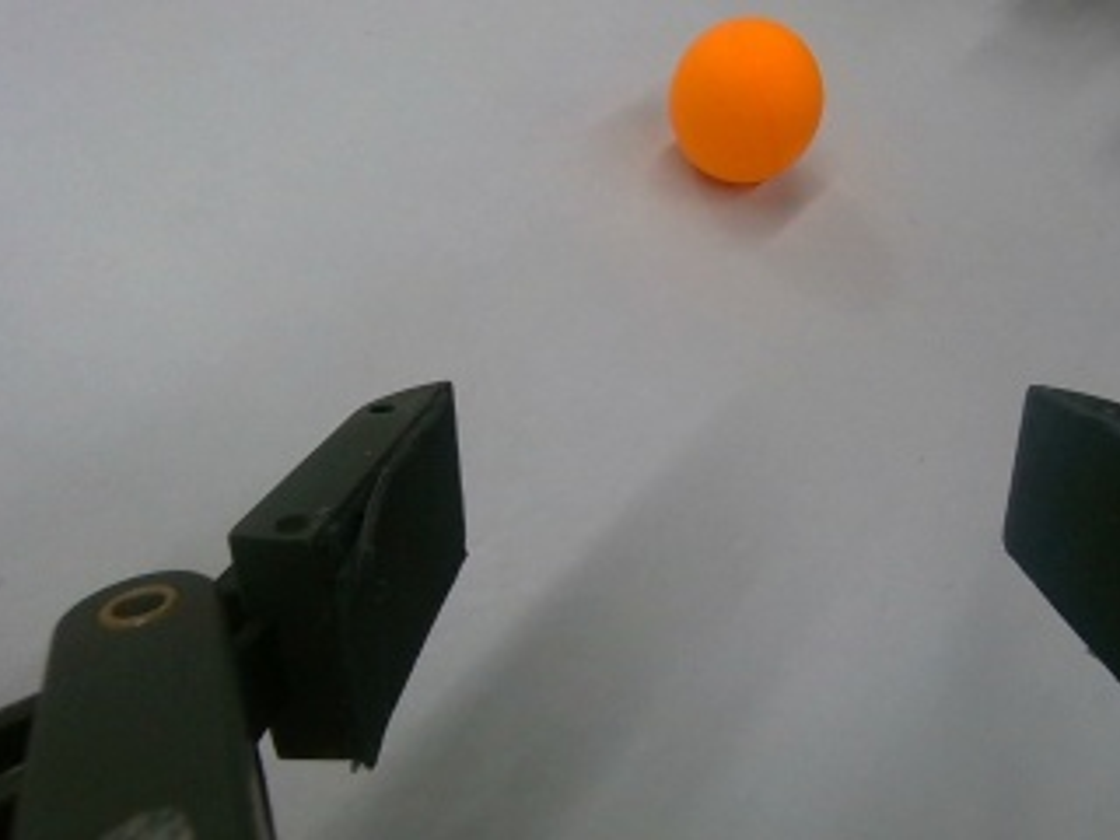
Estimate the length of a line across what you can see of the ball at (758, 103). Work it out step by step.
Real size ≈ 3.9 cm
Edge pixels: (670, 103), (824, 103)
Size in the image = 824 - 670 = 154 px
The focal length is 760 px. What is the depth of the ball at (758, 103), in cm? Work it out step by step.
Depth = focal length × real size / size in the image = 760 × 3.9 / 154 = 19.2 cm
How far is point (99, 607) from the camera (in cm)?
6.4
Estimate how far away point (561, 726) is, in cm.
13.1
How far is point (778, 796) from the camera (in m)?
0.13
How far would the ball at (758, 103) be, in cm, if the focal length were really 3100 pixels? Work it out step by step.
Depth = focal length × real size / size in the image = 3100 × 3.9 / 154 = 78.5 cm
